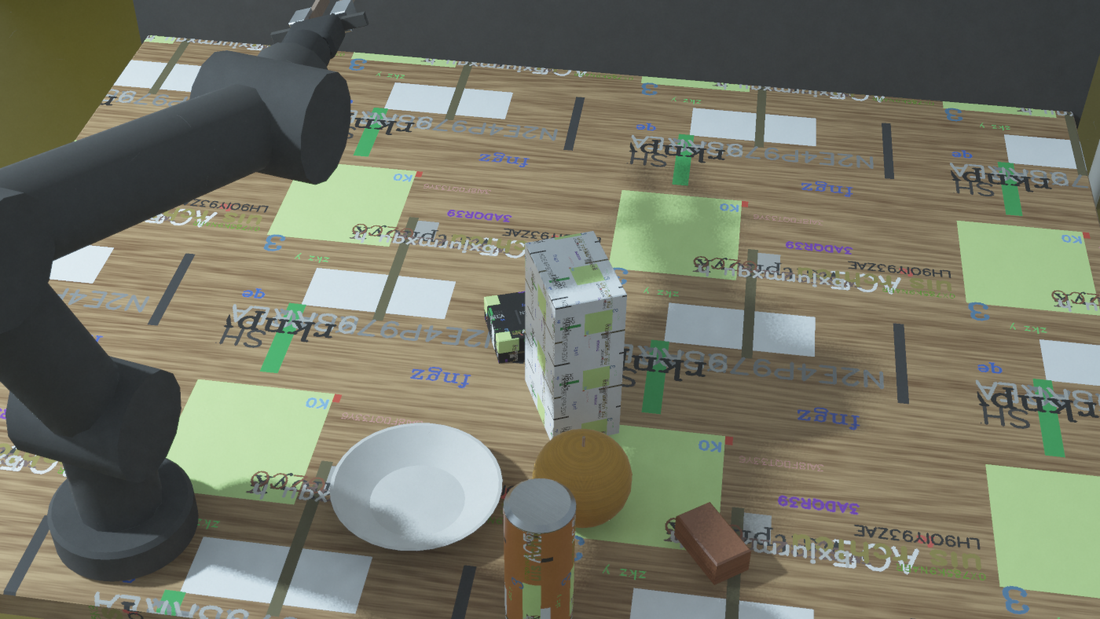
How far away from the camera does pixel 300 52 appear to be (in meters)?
1.162

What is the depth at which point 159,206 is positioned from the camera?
1.008 metres

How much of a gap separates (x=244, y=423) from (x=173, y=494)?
0.416 feet

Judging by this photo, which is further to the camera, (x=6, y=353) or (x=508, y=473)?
(x=508, y=473)

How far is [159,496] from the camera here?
1168mm

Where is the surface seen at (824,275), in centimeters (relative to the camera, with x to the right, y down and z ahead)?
(27.8, -3.5, 146.2)

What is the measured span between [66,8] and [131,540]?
7.323 ft

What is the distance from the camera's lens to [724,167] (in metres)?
1.604

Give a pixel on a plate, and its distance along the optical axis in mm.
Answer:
(416,486), 1233 mm

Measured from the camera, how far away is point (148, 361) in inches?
53.33

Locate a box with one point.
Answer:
[573,334]

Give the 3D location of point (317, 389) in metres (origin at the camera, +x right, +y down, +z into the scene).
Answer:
(-0.214, 0.073, 1.329)

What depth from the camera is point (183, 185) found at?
1019mm

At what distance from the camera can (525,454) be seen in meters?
1.268

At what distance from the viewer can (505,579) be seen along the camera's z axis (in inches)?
43.13

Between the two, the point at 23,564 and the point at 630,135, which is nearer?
the point at 23,564

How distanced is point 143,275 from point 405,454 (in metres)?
0.381

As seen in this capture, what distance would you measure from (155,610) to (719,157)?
80.5 centimetres

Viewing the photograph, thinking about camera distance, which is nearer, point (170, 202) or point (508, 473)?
point (170, 202)
